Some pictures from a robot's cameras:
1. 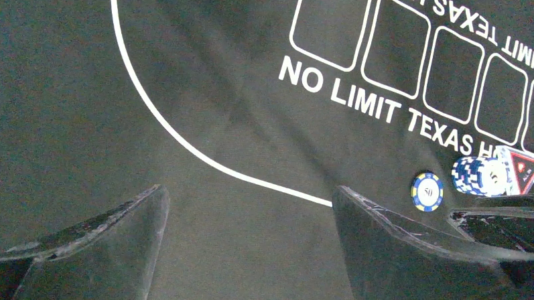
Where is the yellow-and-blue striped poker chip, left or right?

right

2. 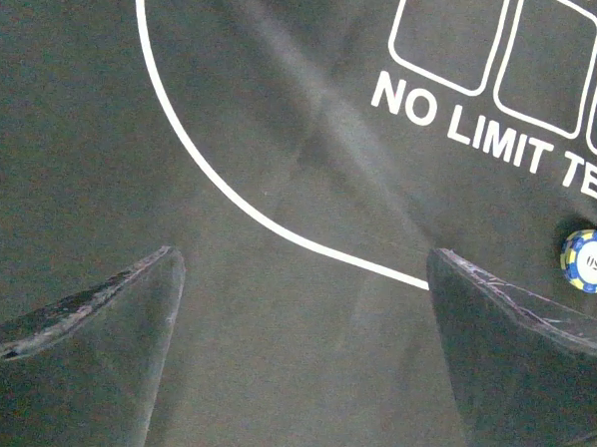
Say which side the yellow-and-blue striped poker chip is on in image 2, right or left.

right

